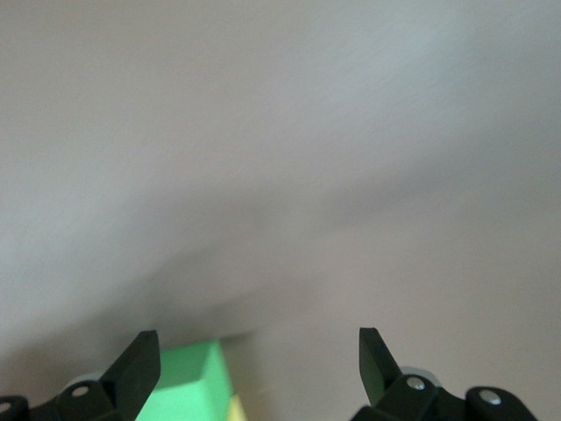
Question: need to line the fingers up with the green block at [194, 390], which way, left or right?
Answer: left

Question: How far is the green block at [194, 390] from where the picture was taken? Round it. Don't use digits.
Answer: twenty-four centimetres

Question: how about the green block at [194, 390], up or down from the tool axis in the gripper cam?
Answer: down

